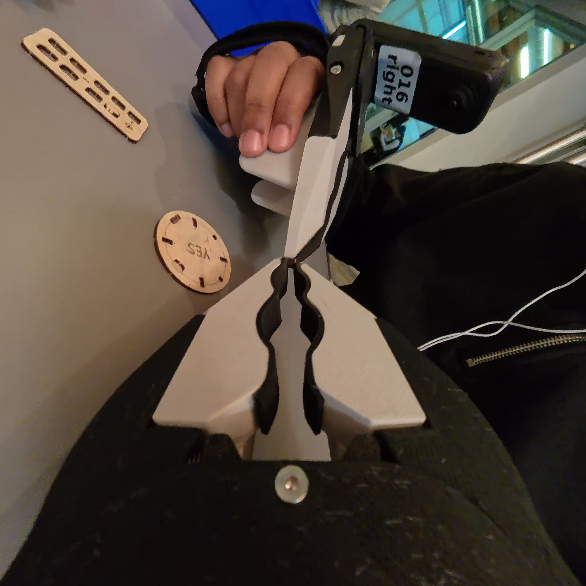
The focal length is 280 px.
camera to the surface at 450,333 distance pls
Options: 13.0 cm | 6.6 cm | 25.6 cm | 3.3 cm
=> 25.6 cm
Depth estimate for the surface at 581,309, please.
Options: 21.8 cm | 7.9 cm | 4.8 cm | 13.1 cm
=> 21.8 cm
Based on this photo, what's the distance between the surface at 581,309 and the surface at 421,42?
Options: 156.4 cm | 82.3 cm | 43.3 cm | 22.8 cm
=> 22.8 cm
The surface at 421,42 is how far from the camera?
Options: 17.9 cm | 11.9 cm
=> 17.9 cm
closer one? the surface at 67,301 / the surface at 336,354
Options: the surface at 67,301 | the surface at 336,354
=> the surface at 336,354
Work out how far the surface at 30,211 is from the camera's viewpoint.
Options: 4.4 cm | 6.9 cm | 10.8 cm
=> 10.8 cm
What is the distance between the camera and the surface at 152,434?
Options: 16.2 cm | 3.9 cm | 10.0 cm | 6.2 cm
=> 6.2 cm
